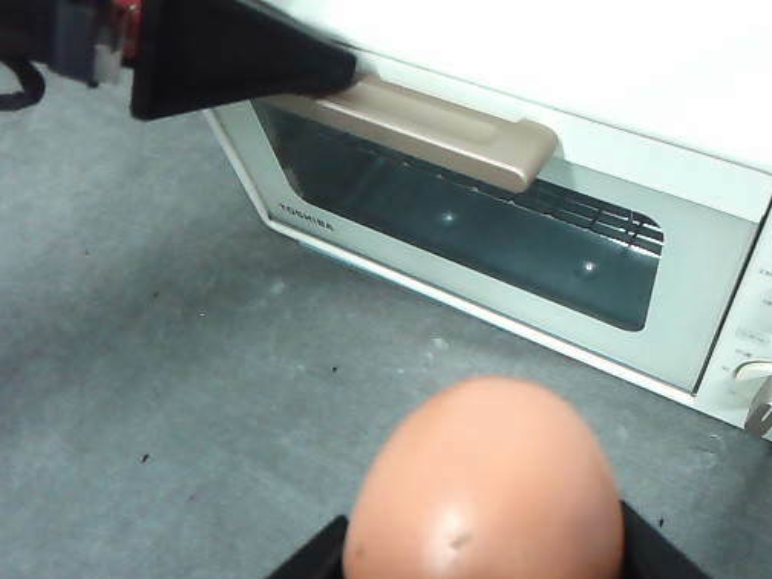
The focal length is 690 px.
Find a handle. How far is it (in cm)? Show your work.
Position in the image: (434, 130)
Opposite edges: (397, 150), (418, 93)
Span in pixels = sqrt((418 - 397)^2 + (150 - 93)^2) = 61 px
Real span ≈ 2.4 cm
Depth = focal length * real span / span in pixels = 690 * 2.4 / 61 = 27.1 cm
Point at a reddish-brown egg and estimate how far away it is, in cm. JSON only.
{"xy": [481, 567], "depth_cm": 8.3}
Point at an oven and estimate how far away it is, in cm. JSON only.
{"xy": [619, 199], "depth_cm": 27.5}
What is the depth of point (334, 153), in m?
0.464
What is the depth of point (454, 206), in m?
0.468
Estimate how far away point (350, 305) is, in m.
0.461
